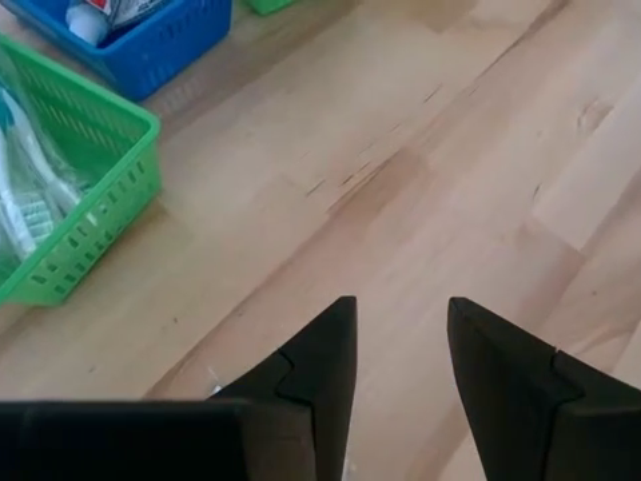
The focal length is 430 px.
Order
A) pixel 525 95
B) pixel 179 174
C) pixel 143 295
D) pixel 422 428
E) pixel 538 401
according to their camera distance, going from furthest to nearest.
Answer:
pixel 525 95 > pixel 179 174 > pixel 143 295 > pixel 422 428 > pixel 538 401

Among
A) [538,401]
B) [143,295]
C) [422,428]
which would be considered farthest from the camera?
[143,295]

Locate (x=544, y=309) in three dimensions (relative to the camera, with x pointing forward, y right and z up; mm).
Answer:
(248, 135, -42)

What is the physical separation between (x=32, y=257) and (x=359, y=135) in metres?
0.20

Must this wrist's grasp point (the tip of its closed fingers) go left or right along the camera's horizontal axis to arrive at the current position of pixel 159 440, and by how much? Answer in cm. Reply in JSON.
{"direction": "left", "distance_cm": 3.5}

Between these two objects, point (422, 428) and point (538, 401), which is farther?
point (422, 428)

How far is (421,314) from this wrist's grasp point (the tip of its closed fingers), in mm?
145

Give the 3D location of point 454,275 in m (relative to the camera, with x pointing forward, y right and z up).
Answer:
(0.255, 0.082, -0.021)

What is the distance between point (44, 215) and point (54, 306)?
0.171 ft

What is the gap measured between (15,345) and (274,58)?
0.24 metres

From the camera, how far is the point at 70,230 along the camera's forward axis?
20.6cm

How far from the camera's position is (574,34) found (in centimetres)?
33.9

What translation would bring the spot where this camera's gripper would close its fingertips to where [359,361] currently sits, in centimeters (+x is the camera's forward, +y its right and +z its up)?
(12.8, 0.0, -4.6)

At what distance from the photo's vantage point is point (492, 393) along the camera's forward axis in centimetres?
7.5

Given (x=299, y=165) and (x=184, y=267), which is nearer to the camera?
(x=184, y=267)

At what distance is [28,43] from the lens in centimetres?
31.7

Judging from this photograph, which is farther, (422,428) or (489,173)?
(489,173)

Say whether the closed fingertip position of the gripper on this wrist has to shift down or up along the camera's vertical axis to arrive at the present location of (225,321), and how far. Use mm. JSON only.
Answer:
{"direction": "down", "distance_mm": 24}

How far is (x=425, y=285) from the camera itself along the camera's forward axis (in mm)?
253

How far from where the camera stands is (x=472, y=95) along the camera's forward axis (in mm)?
310

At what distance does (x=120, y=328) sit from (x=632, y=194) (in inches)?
13.22

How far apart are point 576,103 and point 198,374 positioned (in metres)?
0.32

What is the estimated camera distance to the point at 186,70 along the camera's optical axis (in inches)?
12.26

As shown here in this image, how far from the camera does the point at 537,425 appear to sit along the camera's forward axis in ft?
0.19

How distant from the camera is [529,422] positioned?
0.200 feet

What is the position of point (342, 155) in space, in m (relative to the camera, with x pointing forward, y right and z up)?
(0.287, 0.015, 0.056)

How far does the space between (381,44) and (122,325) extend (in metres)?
0.26
